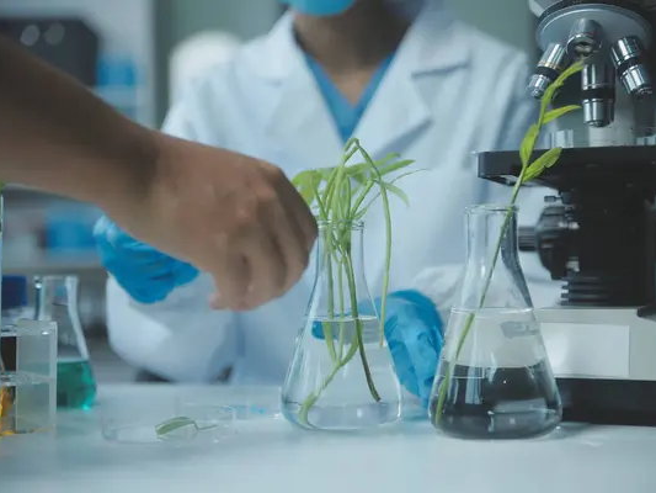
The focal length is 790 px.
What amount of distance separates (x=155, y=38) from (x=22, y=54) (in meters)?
1.67

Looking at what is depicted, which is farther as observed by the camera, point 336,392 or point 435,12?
point 435,12

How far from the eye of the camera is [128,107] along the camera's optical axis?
216 cm

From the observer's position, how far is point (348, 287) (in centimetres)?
69

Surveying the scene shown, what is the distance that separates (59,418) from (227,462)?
28 cm

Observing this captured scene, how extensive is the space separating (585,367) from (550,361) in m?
0.03

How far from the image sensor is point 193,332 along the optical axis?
3.93 feet

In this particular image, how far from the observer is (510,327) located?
64cm

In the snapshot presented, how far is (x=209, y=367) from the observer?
1.26 m

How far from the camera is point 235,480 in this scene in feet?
1.77

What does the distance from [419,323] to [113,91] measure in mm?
1635

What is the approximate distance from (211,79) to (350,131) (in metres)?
0.27

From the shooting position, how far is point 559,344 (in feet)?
2.28

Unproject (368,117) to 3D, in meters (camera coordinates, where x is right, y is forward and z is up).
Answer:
(0.07, 1.32, 0.22)

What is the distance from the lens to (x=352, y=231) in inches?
27.4

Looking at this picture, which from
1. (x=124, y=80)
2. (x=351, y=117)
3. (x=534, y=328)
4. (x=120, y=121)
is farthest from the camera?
(x=124, y=80)

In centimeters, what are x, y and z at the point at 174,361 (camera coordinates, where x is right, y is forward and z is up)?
(-23, 120, -17)

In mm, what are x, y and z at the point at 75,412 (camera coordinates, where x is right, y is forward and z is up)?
(-262, 826, -172)

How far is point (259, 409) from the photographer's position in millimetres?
803

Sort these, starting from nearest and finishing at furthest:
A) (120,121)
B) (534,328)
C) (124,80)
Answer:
1. (120,121)
2. (534,328)
3. (124,80)

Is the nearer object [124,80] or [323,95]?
[323,95]

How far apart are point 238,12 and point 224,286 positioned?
1303 mm
